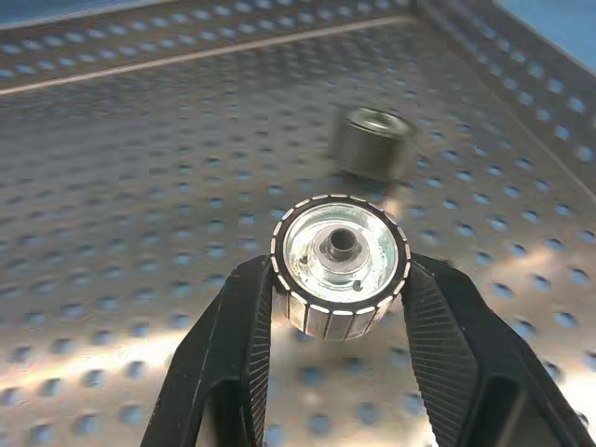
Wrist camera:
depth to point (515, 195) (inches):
7.5
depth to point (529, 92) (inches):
8.7
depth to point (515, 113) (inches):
9.0
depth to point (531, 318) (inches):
6.0
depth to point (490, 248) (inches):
6.8
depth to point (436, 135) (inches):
8.8
